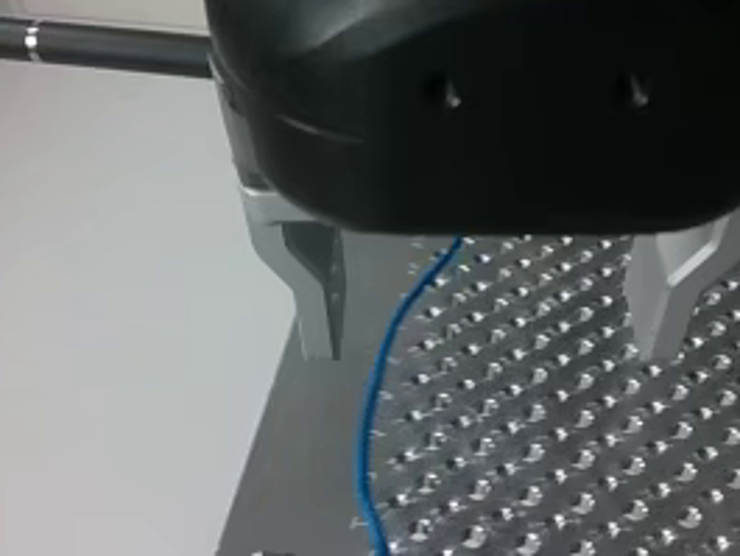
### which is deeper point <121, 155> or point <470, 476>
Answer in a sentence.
When point <121, 155> and point <470, 476> are compared by camera distance, the farther is point <121, 155>.

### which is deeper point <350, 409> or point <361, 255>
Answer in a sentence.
When point <350, 409> and point <361, 255> are compared by camera distance, the farther is point <361, 255>.

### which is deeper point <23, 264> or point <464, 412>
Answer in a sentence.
When point <23, 264> and point <464, 412> are compared by camera distance, the farther is point <23, 264>.

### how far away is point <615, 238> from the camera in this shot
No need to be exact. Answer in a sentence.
The depth of point <615, 238> is 0.42 m.

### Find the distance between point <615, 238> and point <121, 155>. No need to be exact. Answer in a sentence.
The direct distance between point <615, 238> and point <121, 155> works out to 0.30 m.

